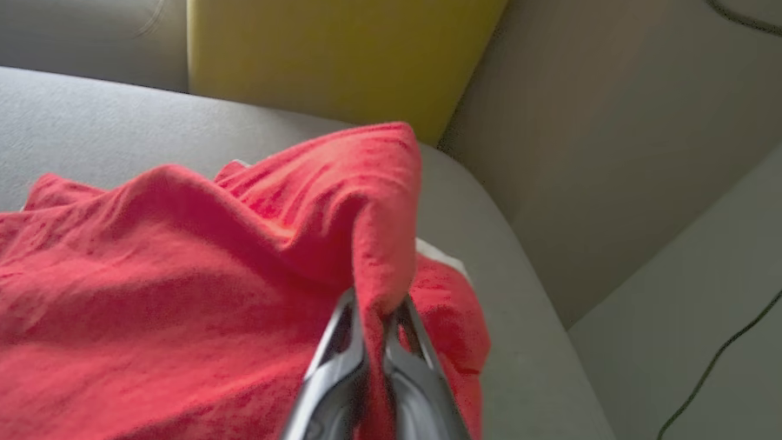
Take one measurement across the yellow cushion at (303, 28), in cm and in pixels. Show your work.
Real size ≈ 29.8 cm
Edges: (188, 28), (493, 28)
Size in pixels = 493 - 188 = 305 px
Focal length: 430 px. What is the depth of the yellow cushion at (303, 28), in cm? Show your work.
Distance from the camera = focal length × real size / size in pixels = 430 × 29.8 / 305 = 42.0 cm
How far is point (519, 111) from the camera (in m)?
0.44
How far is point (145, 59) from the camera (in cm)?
48.0
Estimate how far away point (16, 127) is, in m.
0.29
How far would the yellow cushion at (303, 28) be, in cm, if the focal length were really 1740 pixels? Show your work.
Distance from the camera = focal length × real size / size in pixels = 1740 × 29.8 / 305 = 170.0 cm
